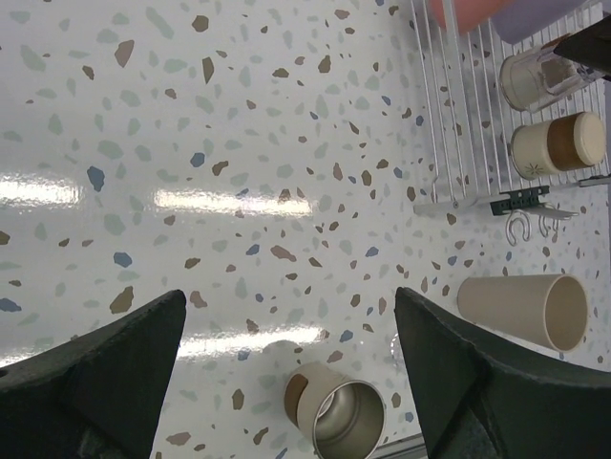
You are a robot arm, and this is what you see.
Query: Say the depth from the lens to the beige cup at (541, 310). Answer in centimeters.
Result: 39.3 cm
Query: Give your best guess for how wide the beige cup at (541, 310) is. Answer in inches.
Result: 2.8 in
